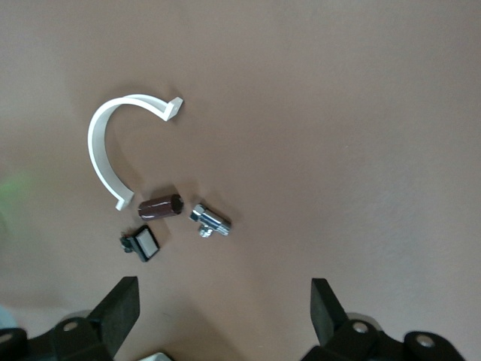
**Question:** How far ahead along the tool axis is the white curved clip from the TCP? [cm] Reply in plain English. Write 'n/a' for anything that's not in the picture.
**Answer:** 26.4 cm along the approach axis.

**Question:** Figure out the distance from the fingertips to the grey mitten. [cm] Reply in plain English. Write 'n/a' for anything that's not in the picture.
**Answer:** n/a

